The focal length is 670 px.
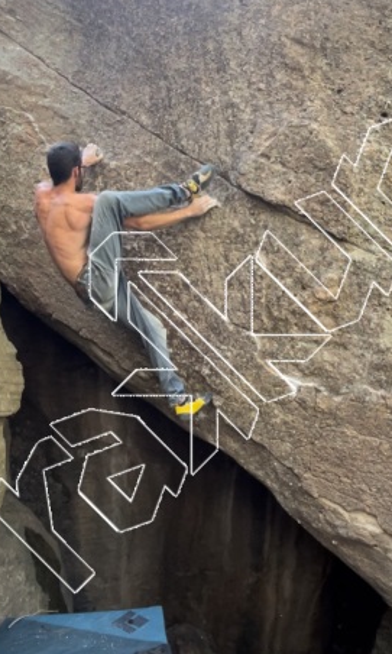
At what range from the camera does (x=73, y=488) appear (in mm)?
5079

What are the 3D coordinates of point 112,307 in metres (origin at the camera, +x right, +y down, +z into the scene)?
(-0.49, -0.11, 3.99)

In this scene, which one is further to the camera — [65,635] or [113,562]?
[113,562]

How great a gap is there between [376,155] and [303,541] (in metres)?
3.10

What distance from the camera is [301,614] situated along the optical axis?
5279 mm

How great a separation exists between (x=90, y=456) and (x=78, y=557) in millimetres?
756

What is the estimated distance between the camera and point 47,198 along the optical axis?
13.1ft

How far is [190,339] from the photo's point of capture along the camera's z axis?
157 inches

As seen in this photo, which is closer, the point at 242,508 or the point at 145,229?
the point at 145,229

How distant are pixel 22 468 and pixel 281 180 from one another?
2.86 m

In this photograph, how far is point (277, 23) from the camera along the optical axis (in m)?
4.06

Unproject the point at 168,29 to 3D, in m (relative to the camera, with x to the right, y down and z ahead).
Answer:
(-0.17, -1.89, 4.35)

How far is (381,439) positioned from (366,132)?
171 centimetres

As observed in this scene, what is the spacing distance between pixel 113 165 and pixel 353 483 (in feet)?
7.88

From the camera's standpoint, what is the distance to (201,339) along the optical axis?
3.96 metres

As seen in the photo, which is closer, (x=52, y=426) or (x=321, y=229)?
(x=321, y=229)

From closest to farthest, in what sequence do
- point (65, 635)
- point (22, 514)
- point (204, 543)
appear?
point (65, 635)
point (22, 514)
point (204, 543)

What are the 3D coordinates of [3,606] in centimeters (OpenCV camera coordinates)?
(-114, 167, 398)

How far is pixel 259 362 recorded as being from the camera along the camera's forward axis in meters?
3.81

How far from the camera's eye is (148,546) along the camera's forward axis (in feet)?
17.4

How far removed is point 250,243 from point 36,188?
1322 millimetres

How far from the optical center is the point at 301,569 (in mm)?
5285

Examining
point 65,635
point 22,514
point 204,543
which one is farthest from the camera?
point 204,543
